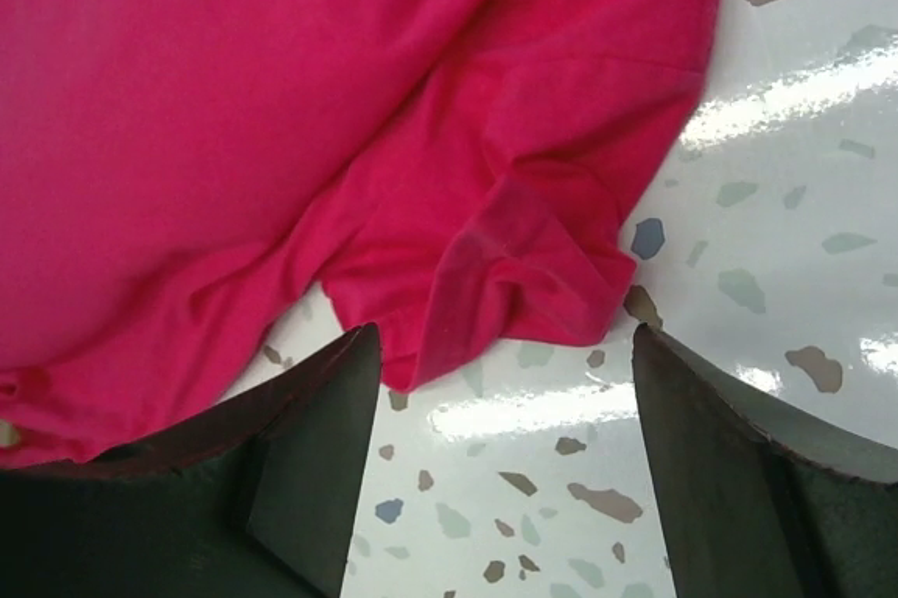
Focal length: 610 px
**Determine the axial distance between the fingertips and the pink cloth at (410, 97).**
5.3 inches

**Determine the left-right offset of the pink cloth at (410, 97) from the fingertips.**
1.6 inches to the left

